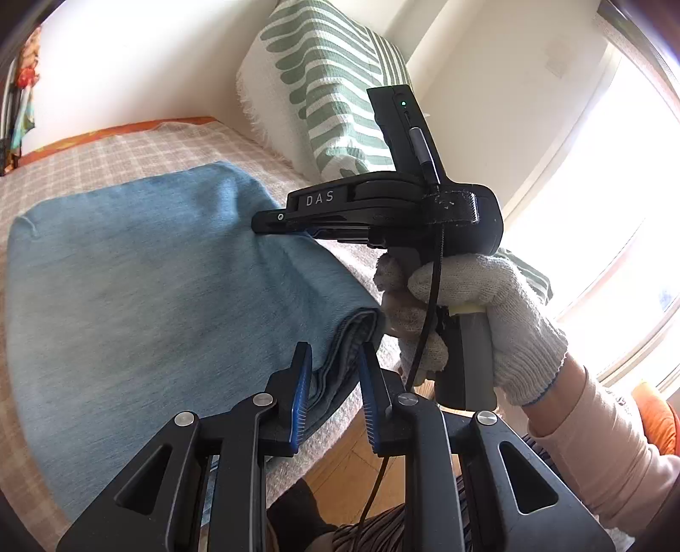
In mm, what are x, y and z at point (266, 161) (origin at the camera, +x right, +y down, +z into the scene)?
(-125, -216, 423)

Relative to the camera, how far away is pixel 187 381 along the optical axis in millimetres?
118

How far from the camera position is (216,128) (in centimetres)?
43.9

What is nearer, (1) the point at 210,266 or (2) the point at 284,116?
(1) the point at 210,266

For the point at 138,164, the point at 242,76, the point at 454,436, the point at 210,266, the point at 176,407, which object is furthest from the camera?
the point at 242,76

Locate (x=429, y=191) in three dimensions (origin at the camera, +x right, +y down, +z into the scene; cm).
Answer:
(4.5, -4.4, 11.6)

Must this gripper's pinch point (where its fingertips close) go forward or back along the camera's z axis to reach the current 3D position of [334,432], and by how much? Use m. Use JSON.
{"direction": "forward", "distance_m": 0.046}

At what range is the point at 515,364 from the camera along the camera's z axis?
12.9 centimetres

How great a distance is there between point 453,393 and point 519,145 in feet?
4.090

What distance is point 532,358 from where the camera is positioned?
0.124m

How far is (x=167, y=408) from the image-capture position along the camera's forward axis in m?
0.102

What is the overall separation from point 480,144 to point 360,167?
0.915 m

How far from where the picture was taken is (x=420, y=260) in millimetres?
142

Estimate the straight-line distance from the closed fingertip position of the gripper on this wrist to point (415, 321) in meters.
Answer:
0.051

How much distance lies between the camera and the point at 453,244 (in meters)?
0.119

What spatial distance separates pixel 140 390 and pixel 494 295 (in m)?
0.200

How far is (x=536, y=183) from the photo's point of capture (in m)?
0.932

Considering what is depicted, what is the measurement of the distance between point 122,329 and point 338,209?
14.3 cm

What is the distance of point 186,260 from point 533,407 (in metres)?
0.271

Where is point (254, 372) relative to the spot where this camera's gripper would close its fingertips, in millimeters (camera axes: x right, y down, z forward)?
(-46, 17, 7)

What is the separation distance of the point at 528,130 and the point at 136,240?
4.499 feet

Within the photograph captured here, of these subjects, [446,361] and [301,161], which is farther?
[301,161]

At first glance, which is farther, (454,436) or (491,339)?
(491,339)

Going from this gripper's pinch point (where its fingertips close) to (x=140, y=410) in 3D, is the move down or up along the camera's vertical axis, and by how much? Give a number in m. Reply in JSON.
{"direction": "down", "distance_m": 0.032}

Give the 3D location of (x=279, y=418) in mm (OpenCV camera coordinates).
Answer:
(-17, 42, 70)

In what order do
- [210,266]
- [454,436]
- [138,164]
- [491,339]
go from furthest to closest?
1. [138,164]
2. [210,266]
3. [491,339]
4. [454,436]

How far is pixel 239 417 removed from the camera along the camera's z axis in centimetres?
6.5
